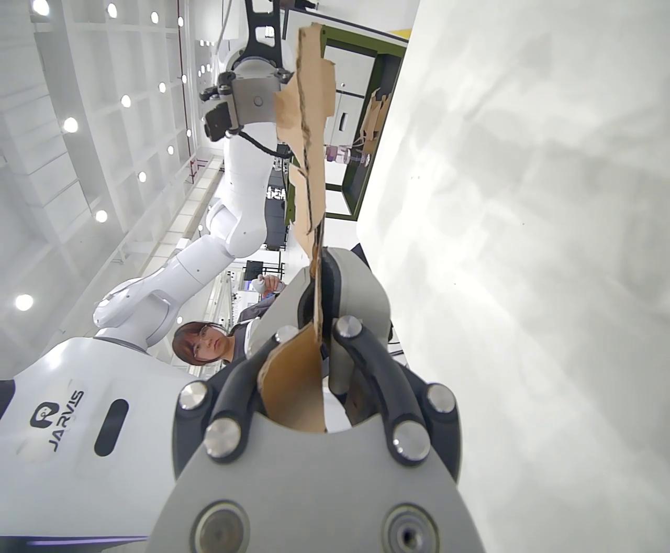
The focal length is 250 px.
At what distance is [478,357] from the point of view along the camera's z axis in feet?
0.94

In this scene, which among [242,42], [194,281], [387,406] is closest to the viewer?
[387,406]

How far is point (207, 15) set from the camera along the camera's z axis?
532.3 centimetres

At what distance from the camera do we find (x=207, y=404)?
0.216 feet

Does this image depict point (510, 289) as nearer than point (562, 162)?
No

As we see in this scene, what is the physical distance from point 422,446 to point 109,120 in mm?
6197

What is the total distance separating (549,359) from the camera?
20.7 centimetres

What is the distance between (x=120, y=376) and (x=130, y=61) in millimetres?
6585

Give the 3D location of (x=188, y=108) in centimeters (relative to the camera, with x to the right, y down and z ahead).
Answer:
(-364.4, -397.4, 629.7)

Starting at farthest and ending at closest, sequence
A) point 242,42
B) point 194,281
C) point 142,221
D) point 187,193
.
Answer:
point 187,193, point 142,221, point 194,281, point 242,42

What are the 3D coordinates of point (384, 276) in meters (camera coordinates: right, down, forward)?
(0.123, 0.032, 0.543)

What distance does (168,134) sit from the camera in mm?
5796

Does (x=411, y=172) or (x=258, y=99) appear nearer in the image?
(x=258, y=99)

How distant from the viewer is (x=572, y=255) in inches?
7.65

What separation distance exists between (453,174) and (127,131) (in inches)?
251.40

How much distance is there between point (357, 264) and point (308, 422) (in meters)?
0.07

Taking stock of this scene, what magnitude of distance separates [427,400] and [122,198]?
6429 millimetres

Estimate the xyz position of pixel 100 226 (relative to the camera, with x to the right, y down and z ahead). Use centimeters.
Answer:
(-417.5, -62.8, 436.6)

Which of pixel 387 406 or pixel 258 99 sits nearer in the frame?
pixel 387 406

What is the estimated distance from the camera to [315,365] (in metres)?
0.09

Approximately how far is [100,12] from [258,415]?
6.40 metres

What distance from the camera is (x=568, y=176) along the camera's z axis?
0.20 meters

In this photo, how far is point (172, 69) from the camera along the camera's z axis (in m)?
5.55
